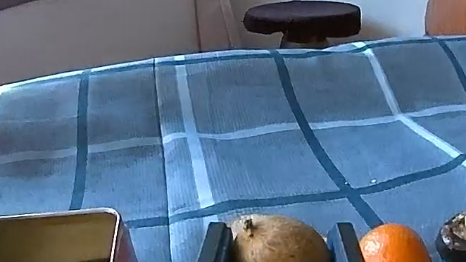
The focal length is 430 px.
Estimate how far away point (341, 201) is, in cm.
30.7
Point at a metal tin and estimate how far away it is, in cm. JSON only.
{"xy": [81, 240], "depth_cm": 22.6}
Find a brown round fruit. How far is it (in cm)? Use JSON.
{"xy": [280, 259], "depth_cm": 10.3}
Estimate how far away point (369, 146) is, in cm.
37.7
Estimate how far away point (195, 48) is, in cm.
253.0
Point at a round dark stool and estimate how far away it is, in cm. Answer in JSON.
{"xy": [307, 24], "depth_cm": 211.3}
